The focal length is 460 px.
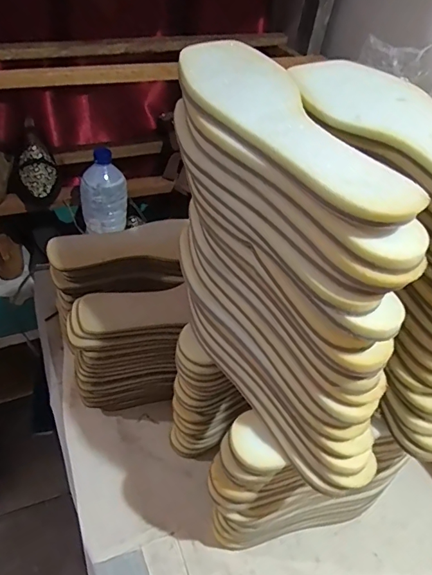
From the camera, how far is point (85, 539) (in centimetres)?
51.8

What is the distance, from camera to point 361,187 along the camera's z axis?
0.26 m

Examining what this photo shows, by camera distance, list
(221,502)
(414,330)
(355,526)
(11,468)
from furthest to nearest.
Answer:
1. (11,468)
2. (355,526)
3. (221,502)
4. (414,330)

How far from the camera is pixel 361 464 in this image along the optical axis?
348mm

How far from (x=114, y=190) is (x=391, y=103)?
1.935 feet

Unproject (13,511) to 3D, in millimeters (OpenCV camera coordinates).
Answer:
(-522, 575, 1178)

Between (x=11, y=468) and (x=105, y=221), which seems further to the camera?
(x=11, y=468)

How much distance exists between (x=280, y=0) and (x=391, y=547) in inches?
43.05

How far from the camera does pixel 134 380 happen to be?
0.58 m

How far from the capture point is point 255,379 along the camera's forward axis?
1.227 ft

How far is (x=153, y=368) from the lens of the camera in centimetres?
57.5

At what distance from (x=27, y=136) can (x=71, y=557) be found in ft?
2.93

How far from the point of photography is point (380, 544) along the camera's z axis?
0.55 m

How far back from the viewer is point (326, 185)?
9.96 inches

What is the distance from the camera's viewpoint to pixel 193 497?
55.8 cm

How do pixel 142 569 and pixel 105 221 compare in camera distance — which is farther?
pixel 105 221

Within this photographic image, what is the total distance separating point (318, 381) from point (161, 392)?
1.129ft

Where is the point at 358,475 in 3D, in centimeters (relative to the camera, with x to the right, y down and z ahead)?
(10.7, 14.2, 35.1)

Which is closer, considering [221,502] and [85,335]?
[221,502]

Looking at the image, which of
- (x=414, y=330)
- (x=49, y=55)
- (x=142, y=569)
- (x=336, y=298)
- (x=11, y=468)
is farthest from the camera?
(x=11, y=468)

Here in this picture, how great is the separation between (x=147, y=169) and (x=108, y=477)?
2.577 ft

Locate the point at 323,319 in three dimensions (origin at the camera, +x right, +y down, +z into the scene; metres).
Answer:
(0.067, 0.020, 0.289)

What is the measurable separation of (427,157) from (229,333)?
0.665 feet
